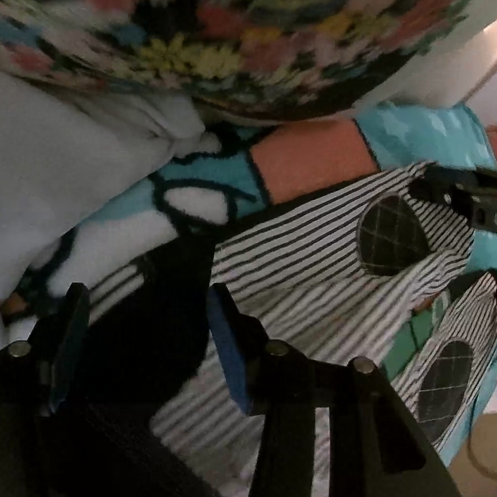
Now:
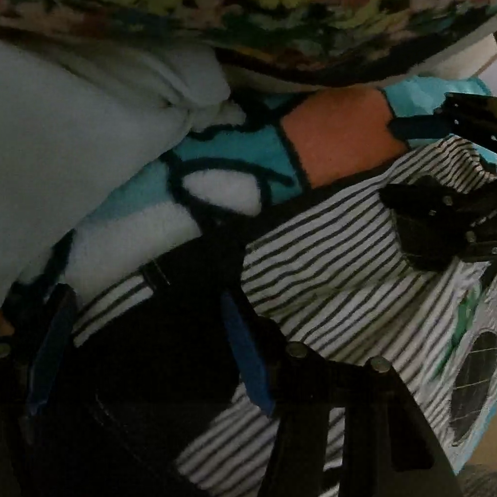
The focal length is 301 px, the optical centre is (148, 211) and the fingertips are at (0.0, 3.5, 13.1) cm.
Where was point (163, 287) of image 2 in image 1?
[152, 276]
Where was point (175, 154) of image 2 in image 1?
[159, 175]
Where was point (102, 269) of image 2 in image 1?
[100, 260]
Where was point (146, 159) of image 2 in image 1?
[138, 177]
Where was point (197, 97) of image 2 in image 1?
[177, 131]
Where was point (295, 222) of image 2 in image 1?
[257, 229]
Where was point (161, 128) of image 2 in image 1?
[150, 154]
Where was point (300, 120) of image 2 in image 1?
[268, 148]
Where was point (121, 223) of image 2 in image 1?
[115, 225]
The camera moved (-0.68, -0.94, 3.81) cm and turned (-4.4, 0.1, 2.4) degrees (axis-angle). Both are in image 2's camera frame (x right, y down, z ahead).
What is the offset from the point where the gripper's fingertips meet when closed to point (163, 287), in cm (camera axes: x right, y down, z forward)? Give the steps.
Same point in image 1: (152, 276)
Lens distortion: small
Corrected for the turn = (152, 276) rotated by (4.4, -0.1, -2.4) degrees = (154, 252)
Shift in y = 252 - 287 = -35 px
Pixels from centre = 252 - 211 = 41 px
Depth = (focal length * move down - pixels from centre * move ahead) / shift = (301 * (-0.94) - 41 * 3.81) / (-35) = (-282.94 - 156.21) / (-35) = -439.15 / (-35) = 12.5 cm
Right of the camera = (x - centre x) * depth / focal length = (163 - 148) * 12.5 / 301 = 0.6 cm
Down from the camera = (y - centre y) * depth / focal length = (287 - 211) * 12.5 / 301 = 3.2 cm
From the fingertips = (right, down, depth) - fingertips = (0.6, 3.2, 12.5) - (0.0, 3.5, 13.1) = (0.6, -0.3, -0.6) cm
Is that point where the fingertips would close? yes
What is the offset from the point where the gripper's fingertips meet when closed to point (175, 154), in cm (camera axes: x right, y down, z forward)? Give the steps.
Same point in image 1: (159, 175)
Lens distortion: small
Corrected for the turn = (159, 175) rotated by (4.4, -0.1, -2.4) degrees = (157, 151)
Shift in x = 157 - 175 = -18 px
Pixels from centre = 157 - 148 = 9 px
Depth = (focal length * move right - pixels from centre * move ahead) / shift = (301 * (-0.68) - 9 * 3.81) / (-18) = (-204.68 - 34.29) / (-18) = -238.97 / (-18) = 13.3 cm
Right of the camera = (x - centre x) * depth / focal length = (175 - 148) * 13.3 / 301 = 1.2 cm
Down from the camera = (y - centre y) * depth / focal length = (154 - 211) * 13.3 / 301 = -2.5 cm
From the fingertips = (right, down, depth) - fingertips = (1.2, -2.5, 13.3) - (0.0, 3.5, 13.1) = (1.2, -6.0, 0.2) cm
Is that point where the fingertips would close? no
